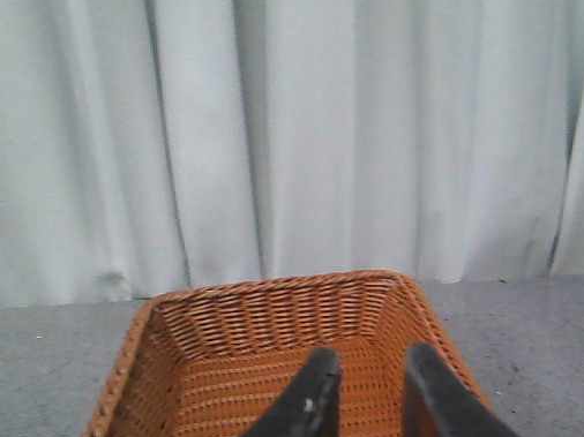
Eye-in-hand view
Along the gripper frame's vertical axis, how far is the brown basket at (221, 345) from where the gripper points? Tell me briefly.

It's 188 millimetres down in the gripper's frame.

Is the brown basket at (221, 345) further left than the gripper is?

yes

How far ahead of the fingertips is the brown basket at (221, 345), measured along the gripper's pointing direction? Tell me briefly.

357 millimetres ahead.

